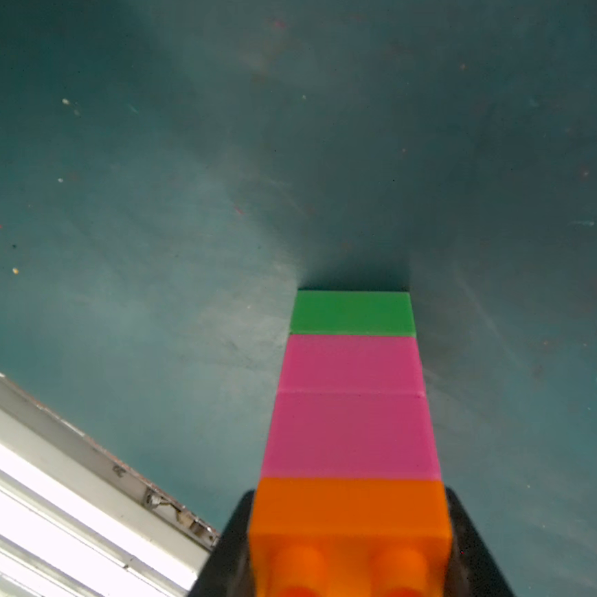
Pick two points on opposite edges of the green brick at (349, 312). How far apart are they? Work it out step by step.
Physical size ≈ 3.0 cm
Edges: (293, 312), (412, 314)
Size in the image = √((412 − 293)² + (314 − 312)²) = 119 px
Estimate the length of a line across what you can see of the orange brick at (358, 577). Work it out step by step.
Physical size ≈ 2.8 cm
Edges: (254, 577), (443, 577)
Size in the image = 443 − 254 = 189 px
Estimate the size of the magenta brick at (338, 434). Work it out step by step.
Physical size ≈ 2.9 cm
Edges: (269, 434), (432, 436)
Size in the image = √((432 − 269)² + (436 − 434)²) = 163 px
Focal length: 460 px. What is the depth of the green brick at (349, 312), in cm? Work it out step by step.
Distance = focal length × physical size ÷ size in the image = 460 × 3.0 ÷ 119 = 11.6 cm
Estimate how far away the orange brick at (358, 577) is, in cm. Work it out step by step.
Distance = focal length × physical size ÷ size in the image = 460 × 2.8 ÷ 189 = 6.8 cm
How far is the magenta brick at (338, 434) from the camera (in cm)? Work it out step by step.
Distance = focal length × physical size ÷ size in the image = 460 × 2.9 ÷ 163 = 8.2 cm
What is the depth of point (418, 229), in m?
0.122
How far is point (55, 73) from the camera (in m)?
0.108
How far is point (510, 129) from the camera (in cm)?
11.2
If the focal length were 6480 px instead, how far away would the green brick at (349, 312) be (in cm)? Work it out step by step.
Distance = focal length × physical size ÷ size in the image = 6480 × 3.0 ÷ 119 = 163.4 cm
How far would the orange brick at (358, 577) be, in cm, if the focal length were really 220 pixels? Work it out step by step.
Distance = focal length × physical size ÷ size in the image = 220 × 2.8 ÷ 189 = 3.3 cm
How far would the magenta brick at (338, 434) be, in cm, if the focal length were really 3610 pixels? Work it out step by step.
Distance = focal length × physical size ÷ size in the image = 3610 × 2.9 ÷ 163 = 64.2 cm
